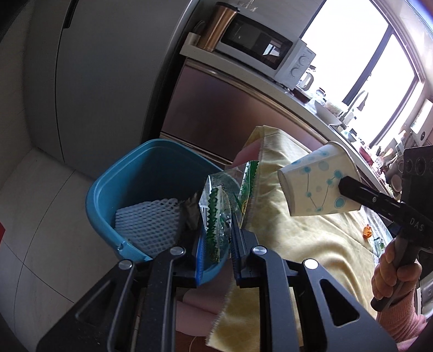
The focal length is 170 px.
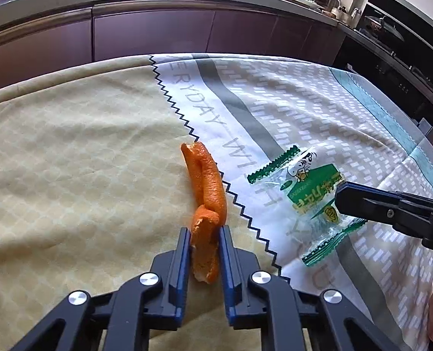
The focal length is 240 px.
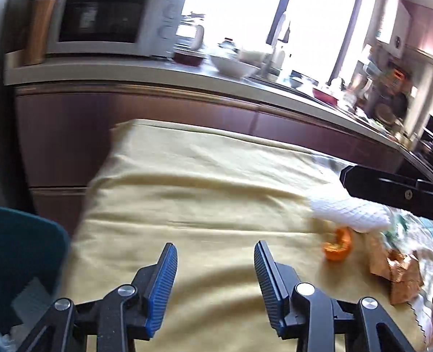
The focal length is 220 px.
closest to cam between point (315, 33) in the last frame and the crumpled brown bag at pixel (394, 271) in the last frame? The crumpled brown bag at pixel (394, 271) in the last frame
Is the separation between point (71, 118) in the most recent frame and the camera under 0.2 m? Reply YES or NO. NO
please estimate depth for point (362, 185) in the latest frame 0.109 m
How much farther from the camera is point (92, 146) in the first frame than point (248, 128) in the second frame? 0.400 m
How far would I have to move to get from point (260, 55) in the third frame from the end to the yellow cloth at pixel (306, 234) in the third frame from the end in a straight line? 0.695 m
